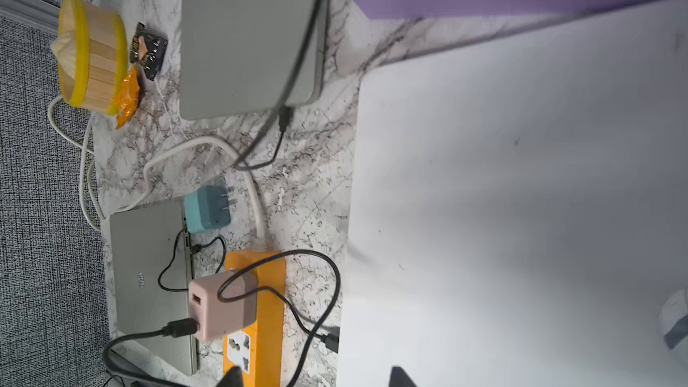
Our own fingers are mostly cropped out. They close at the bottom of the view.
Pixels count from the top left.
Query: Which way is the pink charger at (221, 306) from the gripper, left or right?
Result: left
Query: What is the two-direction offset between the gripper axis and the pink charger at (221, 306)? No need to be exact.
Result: 3 in left and 2 in down
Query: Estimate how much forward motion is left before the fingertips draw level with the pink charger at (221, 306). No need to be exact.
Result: about 4 in
